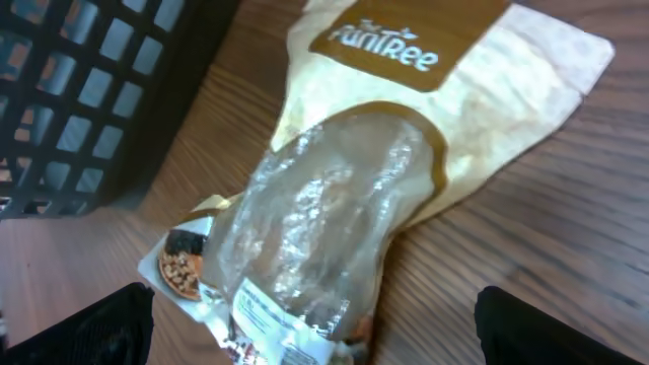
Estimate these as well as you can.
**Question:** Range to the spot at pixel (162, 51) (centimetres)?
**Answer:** 24.7 cm.

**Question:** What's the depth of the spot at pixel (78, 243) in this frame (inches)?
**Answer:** 14.5 in.

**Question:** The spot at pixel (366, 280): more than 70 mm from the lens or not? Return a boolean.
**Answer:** True

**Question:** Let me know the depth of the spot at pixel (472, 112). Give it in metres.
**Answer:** 0.123 m.

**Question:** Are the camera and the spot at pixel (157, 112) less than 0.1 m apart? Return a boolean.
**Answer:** False

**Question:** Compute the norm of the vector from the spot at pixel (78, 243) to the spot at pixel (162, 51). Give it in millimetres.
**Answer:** 258 mm.

